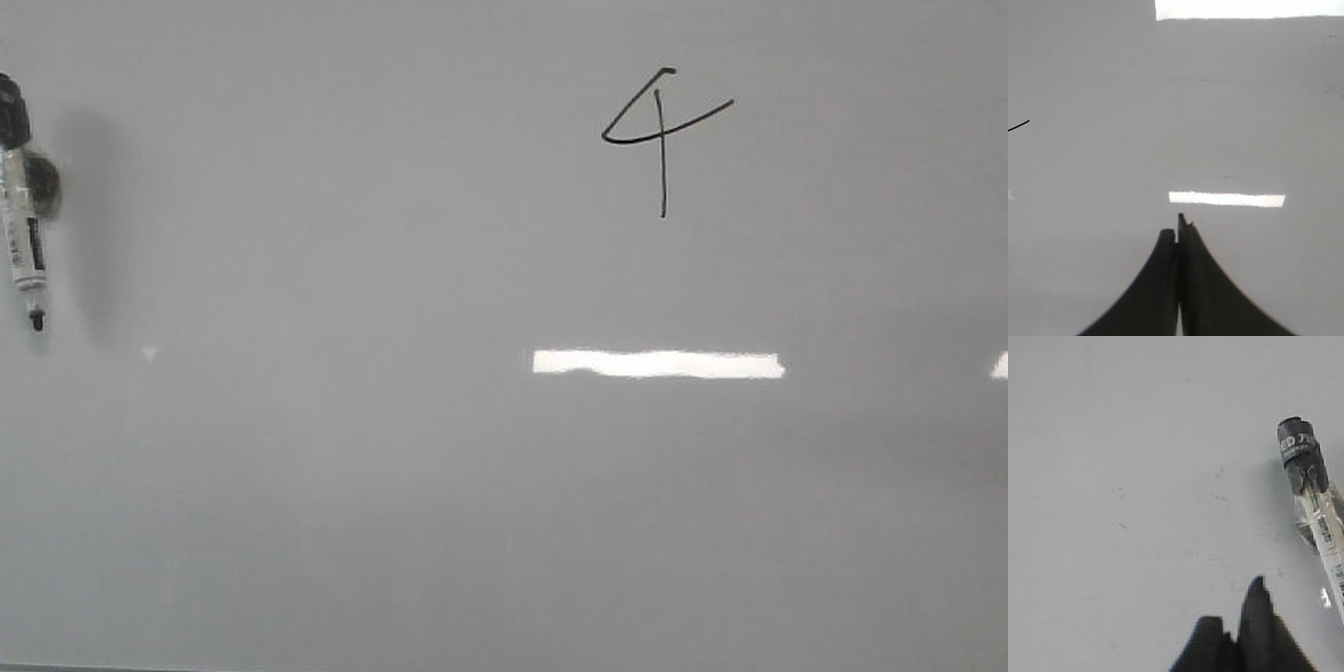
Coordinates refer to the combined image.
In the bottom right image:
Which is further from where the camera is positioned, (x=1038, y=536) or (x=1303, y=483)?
(x=1038, y=536)

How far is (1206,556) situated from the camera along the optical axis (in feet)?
1.186

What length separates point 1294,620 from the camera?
346mm

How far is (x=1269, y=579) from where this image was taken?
353 millimetres

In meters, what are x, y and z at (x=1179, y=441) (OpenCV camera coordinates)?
(0.002, -0.036, 0.378)

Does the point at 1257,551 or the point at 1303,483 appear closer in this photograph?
the point at 1303,483

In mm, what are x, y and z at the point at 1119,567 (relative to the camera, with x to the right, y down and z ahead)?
(-31, 35, 368)

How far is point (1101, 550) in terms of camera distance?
0.371m

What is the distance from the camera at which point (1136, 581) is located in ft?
1.195

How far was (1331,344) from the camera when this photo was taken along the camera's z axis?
0.376 m

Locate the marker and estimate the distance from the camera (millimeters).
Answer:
(1328, 536), 328 millimeters

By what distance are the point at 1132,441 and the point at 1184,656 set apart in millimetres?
284

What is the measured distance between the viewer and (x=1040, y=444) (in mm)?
391

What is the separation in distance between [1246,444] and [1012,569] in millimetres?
148

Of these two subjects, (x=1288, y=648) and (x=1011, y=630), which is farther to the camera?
(x=1011, y=630)

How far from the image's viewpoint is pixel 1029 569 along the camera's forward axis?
1.232 ft

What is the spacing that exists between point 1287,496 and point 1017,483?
0.507 feet

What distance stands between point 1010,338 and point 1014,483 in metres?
0.091
